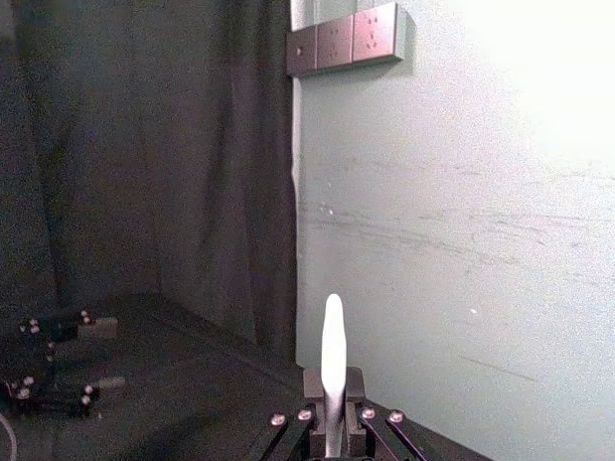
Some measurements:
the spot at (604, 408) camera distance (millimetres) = 559
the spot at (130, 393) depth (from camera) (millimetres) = 461
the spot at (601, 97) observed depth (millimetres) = 521
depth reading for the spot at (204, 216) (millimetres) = 824
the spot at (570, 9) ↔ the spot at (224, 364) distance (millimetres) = 679
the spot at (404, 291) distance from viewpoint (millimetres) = 742
